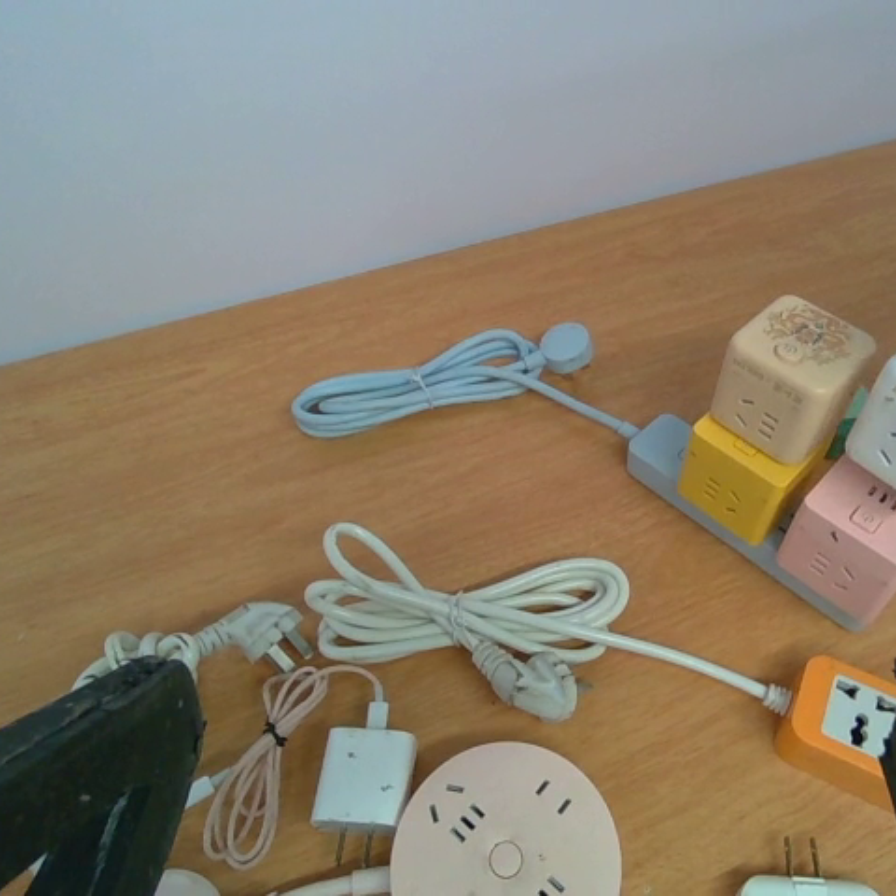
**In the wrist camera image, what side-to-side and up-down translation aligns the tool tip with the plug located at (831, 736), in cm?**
Translate 13.8 cm to the right and 20.4 cm down.

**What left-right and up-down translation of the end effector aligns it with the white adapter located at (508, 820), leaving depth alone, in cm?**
Go 1.4 cm to the left and 22.1 cm down.

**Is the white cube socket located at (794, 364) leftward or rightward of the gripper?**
I'd say right.

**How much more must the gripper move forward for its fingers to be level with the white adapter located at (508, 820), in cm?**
Something like 14.7 cm.

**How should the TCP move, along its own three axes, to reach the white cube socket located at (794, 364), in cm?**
The fingertips will meet the white cube socket located at (794, 364) after a gripper-frame move of 11.8 cm to the right, 4.5 cm down and 25.7 cm forward.

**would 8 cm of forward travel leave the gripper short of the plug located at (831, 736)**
Yes

